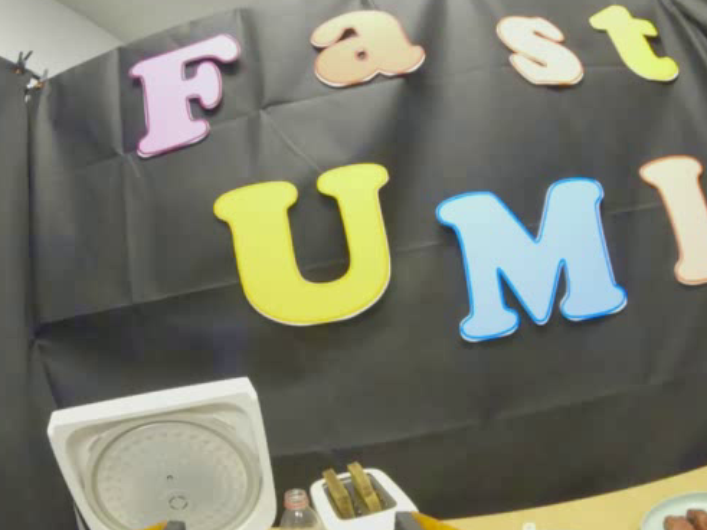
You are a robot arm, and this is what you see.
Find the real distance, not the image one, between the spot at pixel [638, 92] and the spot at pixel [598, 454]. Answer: Approximately 958 millimeters
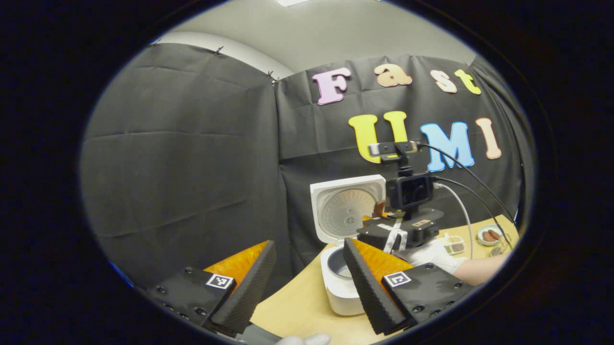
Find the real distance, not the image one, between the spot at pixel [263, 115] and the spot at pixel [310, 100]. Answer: Approximately 370 millimeters
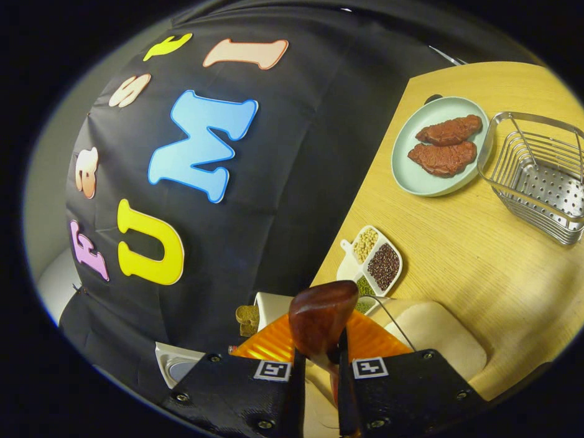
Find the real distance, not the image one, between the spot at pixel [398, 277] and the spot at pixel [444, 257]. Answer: Approximately 77 millimeters
